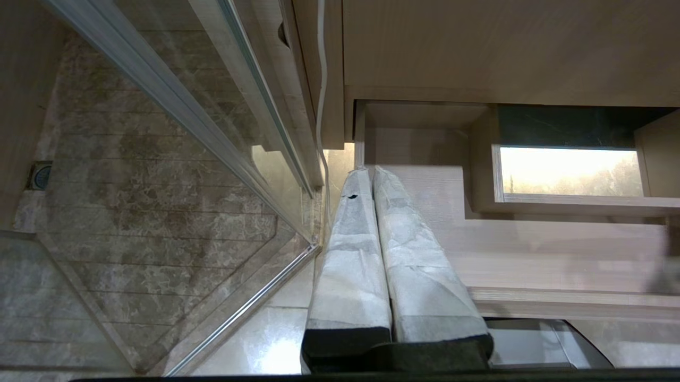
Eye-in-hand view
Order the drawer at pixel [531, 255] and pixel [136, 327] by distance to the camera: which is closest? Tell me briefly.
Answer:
Going with the drawer at pixel [531, 255].
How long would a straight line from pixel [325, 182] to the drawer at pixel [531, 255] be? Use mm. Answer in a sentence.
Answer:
They're about 457 mm apart.
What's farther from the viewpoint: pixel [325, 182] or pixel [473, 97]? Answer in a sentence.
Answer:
Pixel [325, 182] sits farther back.
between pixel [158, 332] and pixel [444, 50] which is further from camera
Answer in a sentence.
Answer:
It would be pixel [158, 332].
